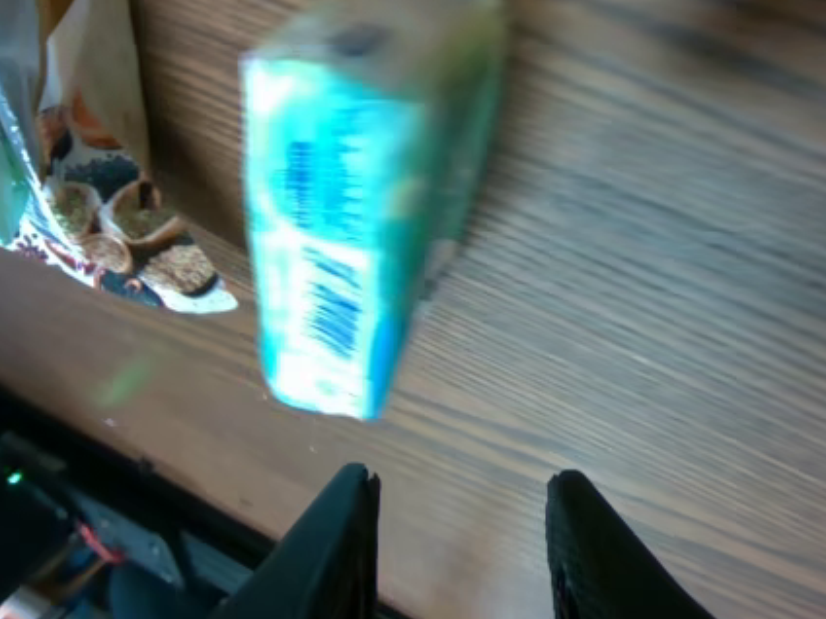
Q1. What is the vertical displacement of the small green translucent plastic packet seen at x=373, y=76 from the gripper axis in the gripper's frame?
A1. 5.9 cm up

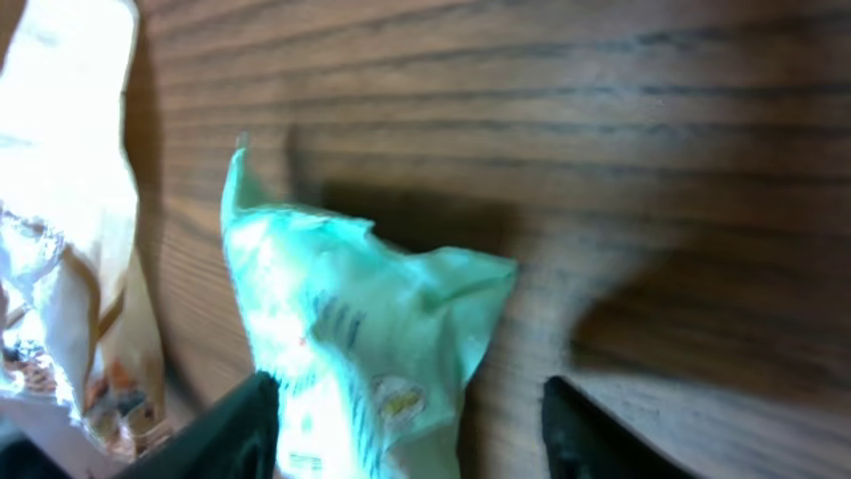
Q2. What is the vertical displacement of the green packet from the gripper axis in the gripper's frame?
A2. 1.8 cm up

